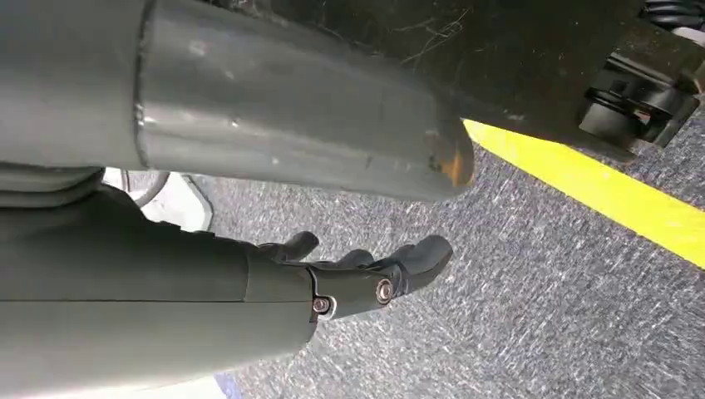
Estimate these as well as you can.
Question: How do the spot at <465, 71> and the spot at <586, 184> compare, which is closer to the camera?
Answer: spot at <465, 71>

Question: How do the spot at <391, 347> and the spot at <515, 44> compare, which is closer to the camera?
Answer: spot at <515, 44>

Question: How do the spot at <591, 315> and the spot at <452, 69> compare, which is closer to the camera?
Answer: spot at <452, 69>

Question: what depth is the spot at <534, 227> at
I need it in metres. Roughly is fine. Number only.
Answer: 0.37

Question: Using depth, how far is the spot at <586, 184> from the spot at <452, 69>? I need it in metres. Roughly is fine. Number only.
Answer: 0.31

